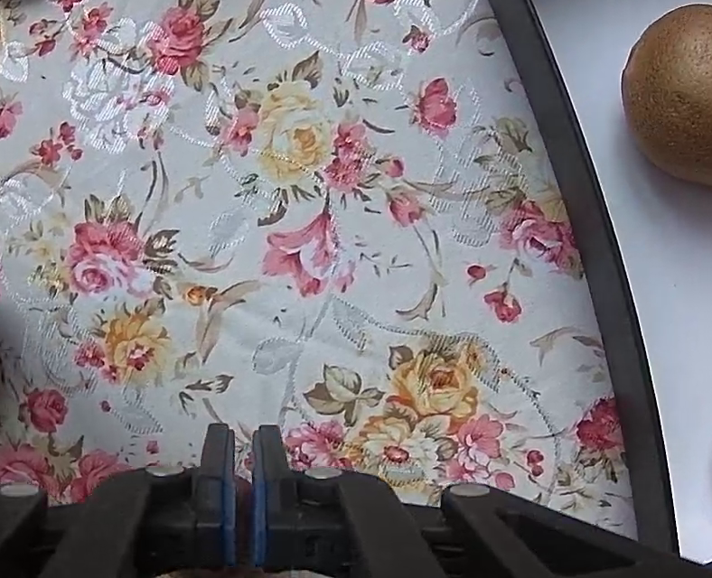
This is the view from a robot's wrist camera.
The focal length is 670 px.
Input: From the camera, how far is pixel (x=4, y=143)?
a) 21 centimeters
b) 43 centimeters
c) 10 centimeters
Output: a
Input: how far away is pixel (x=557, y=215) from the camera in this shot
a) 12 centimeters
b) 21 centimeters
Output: b
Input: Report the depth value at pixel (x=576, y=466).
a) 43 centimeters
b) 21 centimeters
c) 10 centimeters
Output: b
